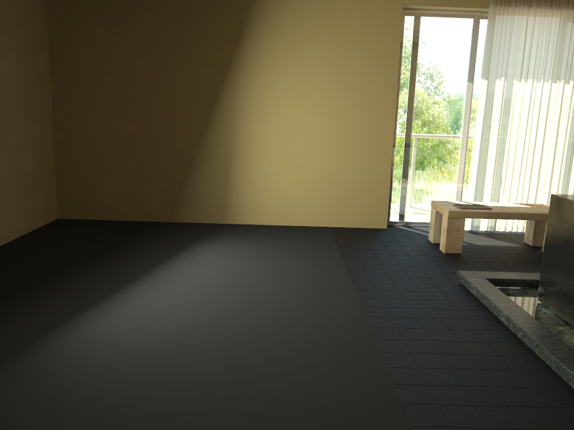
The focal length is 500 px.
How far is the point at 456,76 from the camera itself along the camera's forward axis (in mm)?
5312

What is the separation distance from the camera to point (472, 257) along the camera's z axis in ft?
14.5

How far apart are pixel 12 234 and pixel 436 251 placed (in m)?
3.84

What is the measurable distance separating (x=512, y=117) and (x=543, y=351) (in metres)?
3.32

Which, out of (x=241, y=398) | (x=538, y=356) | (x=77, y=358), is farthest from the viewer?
(x=538, y=356)

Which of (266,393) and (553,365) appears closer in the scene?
(266,393)

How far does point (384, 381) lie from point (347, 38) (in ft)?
12.3

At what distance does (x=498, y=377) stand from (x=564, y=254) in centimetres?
110

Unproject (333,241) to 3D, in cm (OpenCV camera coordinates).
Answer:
(45, 33, 482)

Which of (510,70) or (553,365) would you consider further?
(510,70)

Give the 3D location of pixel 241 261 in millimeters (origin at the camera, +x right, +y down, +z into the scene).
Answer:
(-374, 445, 4068)

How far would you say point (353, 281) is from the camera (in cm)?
368

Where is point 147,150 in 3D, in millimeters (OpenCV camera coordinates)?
(-1471, -604, 5248)

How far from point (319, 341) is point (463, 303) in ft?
3.89

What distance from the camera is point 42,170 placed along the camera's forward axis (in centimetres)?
499

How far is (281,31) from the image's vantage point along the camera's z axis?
16.5ft

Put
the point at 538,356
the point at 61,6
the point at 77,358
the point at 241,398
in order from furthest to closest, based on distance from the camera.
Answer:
the point at 61,6, the point at 538,356, the point at 77,358, the point at 241,398

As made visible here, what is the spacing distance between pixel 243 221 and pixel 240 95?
1345mm

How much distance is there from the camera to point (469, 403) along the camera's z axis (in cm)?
215

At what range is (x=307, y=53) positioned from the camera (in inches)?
200

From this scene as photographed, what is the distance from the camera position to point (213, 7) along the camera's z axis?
4.99 metres

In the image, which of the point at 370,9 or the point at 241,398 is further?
the point at 370,9

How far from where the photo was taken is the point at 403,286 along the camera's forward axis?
3594 mm
